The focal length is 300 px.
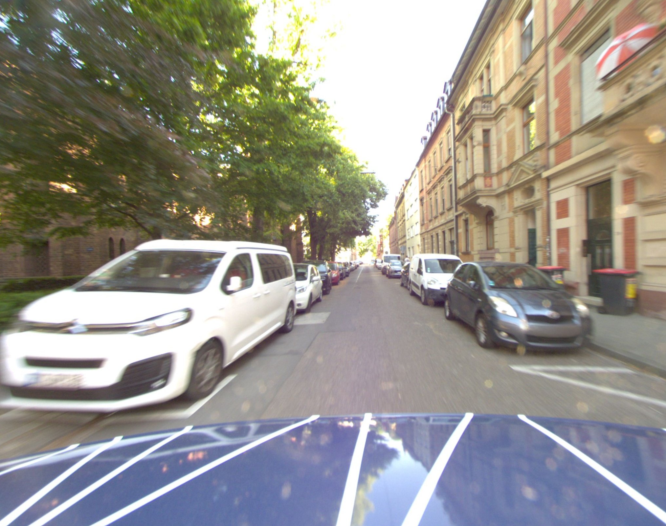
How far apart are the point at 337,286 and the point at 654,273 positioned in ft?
51.3

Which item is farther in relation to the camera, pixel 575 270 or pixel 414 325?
pixel 575 270

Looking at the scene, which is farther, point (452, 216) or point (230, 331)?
point (452, 216)

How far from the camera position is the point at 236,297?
4506 millimetres

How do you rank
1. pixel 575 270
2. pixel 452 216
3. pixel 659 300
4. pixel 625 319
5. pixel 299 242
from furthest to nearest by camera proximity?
pixel 299 242
pixel 452 216
pixel 575 270
pixel 625 319
pixel 659 300

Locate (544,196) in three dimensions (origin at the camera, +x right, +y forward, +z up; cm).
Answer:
(744, 964, 234)

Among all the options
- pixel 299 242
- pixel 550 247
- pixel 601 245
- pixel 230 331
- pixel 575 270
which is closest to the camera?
pixel 230 331

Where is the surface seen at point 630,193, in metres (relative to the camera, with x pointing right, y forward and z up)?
(6.95, 6.17, 1.63)

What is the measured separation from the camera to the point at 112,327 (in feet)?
10.7

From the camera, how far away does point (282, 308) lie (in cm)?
648

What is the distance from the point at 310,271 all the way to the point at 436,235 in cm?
1864

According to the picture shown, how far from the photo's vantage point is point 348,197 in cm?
2225

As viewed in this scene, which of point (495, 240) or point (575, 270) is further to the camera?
point (495, 240)

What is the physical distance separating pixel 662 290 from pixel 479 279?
3960 millimetres

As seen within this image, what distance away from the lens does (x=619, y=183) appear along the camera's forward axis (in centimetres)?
648

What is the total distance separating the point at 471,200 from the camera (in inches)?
546

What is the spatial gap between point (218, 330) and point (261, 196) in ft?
31.5

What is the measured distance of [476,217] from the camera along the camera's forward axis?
1542cm

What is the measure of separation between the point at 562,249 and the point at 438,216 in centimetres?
1650

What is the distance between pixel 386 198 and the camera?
125 feet

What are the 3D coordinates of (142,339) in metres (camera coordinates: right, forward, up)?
(-1.86, 3.23, -0.76)

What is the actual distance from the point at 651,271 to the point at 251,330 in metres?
8.10

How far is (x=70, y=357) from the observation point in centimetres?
307
